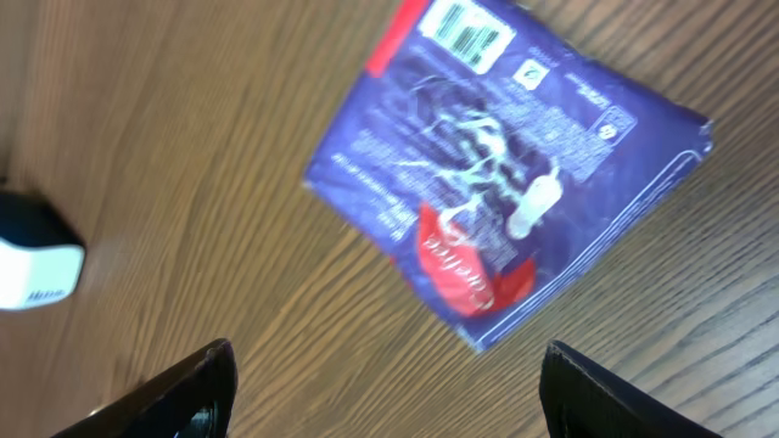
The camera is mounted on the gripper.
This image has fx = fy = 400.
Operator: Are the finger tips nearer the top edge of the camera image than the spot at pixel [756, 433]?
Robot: yes
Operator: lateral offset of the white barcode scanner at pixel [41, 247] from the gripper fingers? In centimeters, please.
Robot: 34.0 centimeters to the left
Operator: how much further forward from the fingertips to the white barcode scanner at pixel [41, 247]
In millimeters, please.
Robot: ~263 millimeters
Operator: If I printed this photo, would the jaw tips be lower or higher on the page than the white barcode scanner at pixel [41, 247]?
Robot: lower
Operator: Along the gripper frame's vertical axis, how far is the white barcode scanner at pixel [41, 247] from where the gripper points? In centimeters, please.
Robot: 11.6 centimeters down
